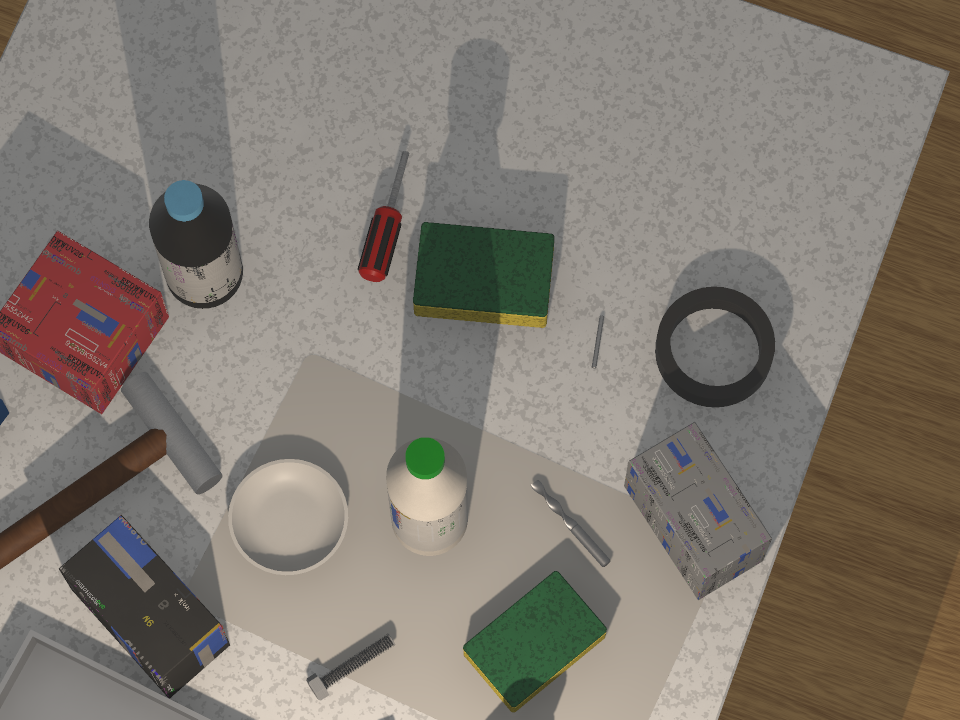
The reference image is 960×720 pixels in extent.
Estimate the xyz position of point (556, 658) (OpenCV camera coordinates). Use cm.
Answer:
(6.1, 23.9, 224.8)

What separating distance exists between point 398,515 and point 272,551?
139mm

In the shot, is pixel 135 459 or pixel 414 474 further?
pixel 135 459

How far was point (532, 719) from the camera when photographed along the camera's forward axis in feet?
7.420

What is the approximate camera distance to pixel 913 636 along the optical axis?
9.873 ft

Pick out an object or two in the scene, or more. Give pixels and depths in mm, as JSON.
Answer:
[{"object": "box", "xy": [80, 322], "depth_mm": 2297}, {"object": "hammer", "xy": [119, 469], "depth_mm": 2301}]

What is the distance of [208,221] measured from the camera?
2.240 metres

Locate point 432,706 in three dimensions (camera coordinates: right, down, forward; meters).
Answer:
(-0.038, 0.280, 2.265)

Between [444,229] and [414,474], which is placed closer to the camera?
[414,474]

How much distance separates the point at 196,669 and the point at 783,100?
70.4 cm

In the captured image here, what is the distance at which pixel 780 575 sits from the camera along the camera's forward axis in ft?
9.941

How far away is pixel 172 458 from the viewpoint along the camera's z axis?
2.310 m

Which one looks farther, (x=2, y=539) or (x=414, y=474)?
(x=2, y=539)

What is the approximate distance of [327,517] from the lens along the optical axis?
90.88 inches

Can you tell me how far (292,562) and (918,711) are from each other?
3.121 ft

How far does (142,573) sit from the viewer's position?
2.222 m

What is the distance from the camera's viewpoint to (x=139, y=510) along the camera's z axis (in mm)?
2316

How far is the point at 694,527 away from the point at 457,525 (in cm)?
19.0
